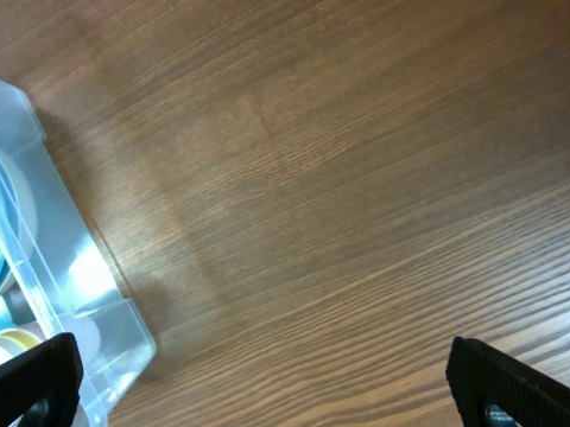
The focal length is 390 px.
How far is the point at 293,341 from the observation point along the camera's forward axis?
1.292 feet

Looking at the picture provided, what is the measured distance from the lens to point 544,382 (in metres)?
0.069

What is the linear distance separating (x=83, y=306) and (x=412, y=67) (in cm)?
37.9

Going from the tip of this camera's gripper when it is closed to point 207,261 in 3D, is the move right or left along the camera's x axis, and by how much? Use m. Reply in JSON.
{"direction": "left", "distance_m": 0.079}

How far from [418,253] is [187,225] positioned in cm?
23.5

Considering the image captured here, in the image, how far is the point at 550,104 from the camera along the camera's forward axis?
1.154 ft

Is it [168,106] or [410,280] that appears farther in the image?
[168,106]

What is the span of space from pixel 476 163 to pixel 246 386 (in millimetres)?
319

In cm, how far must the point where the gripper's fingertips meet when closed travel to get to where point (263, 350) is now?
32.3

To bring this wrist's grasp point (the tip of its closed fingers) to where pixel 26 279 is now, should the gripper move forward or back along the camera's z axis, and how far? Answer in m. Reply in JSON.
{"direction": "forward", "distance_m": 0.191}

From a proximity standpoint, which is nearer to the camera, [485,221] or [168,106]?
[485,221]

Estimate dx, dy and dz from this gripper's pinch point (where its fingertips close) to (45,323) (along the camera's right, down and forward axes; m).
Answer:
(-0.178, 0.049, 0.190)

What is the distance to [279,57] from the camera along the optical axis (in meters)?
0.384

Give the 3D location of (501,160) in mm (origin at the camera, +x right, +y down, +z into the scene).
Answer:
(200, -49, 360)

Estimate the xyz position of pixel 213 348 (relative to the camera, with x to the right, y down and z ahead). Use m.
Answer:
(-0.076, 0.143, 0.406)

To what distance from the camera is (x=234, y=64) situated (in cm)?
39.0

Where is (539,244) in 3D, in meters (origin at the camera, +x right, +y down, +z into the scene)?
(0.234, 0.029, 0.358)

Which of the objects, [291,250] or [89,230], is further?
[89,230]

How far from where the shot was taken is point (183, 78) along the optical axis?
39.8 cm

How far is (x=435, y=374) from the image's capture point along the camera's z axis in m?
0.376

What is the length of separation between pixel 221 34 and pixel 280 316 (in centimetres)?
29.4

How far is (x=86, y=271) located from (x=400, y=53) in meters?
0.376

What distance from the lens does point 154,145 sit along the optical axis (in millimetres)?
406

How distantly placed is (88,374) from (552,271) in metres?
0.413

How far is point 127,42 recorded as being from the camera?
1.329ft
